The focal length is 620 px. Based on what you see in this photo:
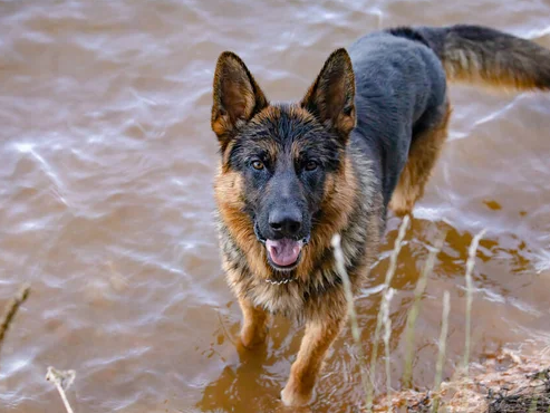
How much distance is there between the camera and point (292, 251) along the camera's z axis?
11.8 ft

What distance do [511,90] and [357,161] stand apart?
2.43 metres

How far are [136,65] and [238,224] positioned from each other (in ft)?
12.7

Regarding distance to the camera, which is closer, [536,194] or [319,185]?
[319,185]

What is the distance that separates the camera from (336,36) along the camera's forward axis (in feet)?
25.2

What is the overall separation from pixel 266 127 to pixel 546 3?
21.0ft

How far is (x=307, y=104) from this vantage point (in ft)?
12.9

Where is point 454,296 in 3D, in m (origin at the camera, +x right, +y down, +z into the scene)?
(1.53, 0.77, 5.29)

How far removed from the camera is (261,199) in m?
3.61

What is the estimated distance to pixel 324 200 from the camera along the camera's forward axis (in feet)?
12.5

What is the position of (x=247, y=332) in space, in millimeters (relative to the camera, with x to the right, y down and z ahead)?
(-211, 949, 4640)

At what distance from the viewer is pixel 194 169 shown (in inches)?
241

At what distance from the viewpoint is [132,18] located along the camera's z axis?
760 centimetres

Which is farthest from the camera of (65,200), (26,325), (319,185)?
(65,200)

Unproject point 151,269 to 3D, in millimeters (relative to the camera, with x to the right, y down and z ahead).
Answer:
(-1068, 543, 5274)

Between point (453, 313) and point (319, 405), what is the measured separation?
4.85 ft

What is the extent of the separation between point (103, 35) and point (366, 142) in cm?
424

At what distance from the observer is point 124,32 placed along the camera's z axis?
7443mm

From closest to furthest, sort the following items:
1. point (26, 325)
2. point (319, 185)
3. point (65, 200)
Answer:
point (319, 185) < point (26, 325) < point (65, 200)

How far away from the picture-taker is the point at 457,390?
12.4 ft

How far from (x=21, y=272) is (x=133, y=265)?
91 cm

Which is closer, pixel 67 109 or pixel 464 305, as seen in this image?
pixel 464 305

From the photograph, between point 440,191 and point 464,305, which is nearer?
point 464,305
